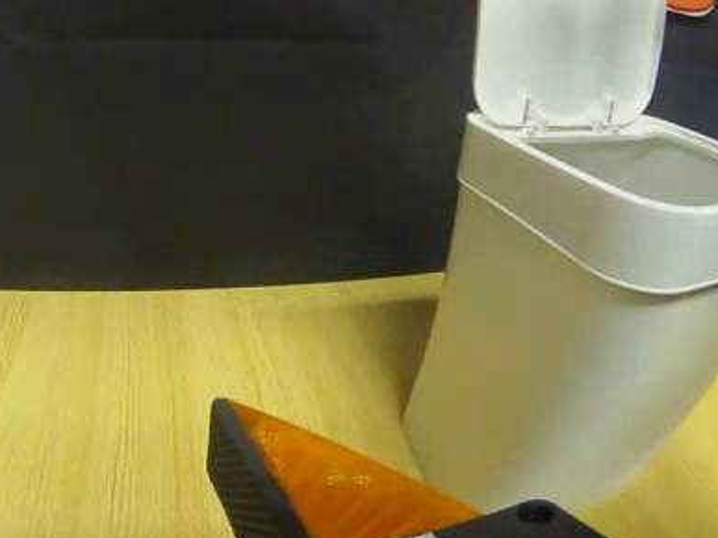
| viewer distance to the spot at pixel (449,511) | 11.2 cm |
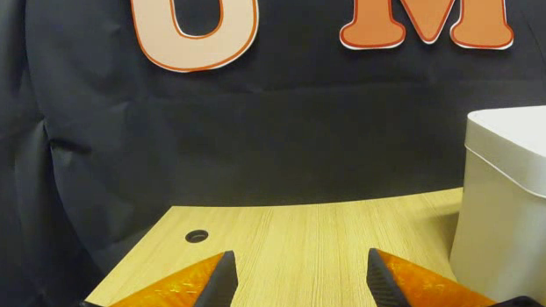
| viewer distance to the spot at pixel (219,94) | 50.2 cm |
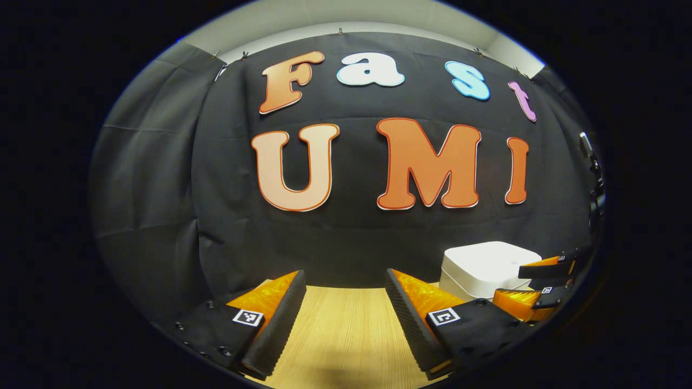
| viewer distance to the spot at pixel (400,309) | 9.1 cm |
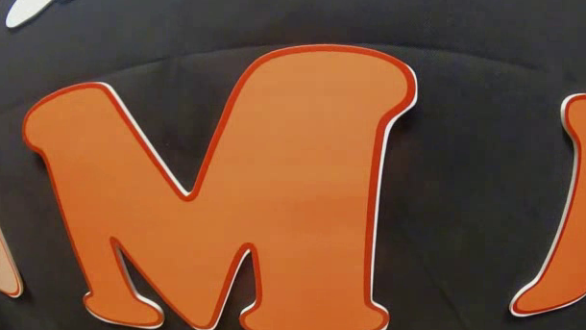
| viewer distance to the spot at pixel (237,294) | 23.4 cm |
